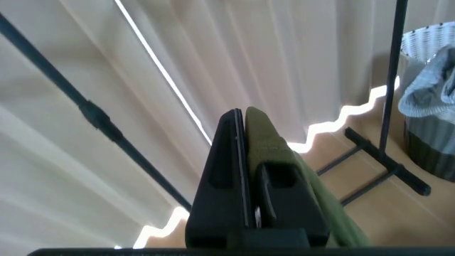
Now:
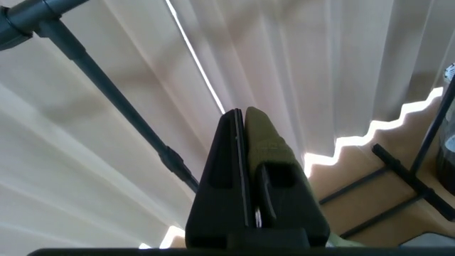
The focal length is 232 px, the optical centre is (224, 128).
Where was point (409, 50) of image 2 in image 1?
[363, 28]
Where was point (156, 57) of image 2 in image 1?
[99, 33]
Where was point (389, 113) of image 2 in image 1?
[357, 97]
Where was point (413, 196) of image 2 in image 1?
[384, 173]
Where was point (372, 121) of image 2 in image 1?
[342, 107]
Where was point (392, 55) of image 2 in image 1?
[346, 32]
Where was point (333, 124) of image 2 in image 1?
[300, 107]
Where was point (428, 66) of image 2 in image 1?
[385, 45]
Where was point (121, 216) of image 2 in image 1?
[88, 215]
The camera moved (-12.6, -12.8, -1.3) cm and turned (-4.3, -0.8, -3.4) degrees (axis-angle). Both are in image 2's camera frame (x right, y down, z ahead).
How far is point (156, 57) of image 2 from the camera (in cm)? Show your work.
In image 1: (99, 33)
Lens distortion: small
Without the rotation = (99, 33) rotated by (4.3, 0.8, 3.4) degrees = (105, 5)
Parallax in y = 5 − 57 = -52 px
Pixels from centre = 5 − 128 = -123 px
Depth = (focal length × move down − pixels from centre × move ahead) ÷ parallax = (232 × (-12.8) − (-123) × (-1.3)) ÷ (-52) = (-2969.6 − 159.9) ÷ (-52) = -3129.5 ÷ (-52) = 60.2 cm
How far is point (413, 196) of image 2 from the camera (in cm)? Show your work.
In image 1: (384, 173)
Lens distortion: small
Without the rotation = (384, 173) rotated by (4.3, 0.8, 3.4) degrees = (384, 165)
Parallax in y = 165 − 196 = -31 px
Pixels from centre = 165 − 128 = 37 px
Depth = (focal length × move down − pixels from centre × move ahead) ÷ parallax = (232 × (-12.8) − 37 × (-1.3)) ÷ (-31) = (-2969.6 − (-48.1)) ÷ (-31) = -2921.5 ÷ (-31) = 94.2 cm
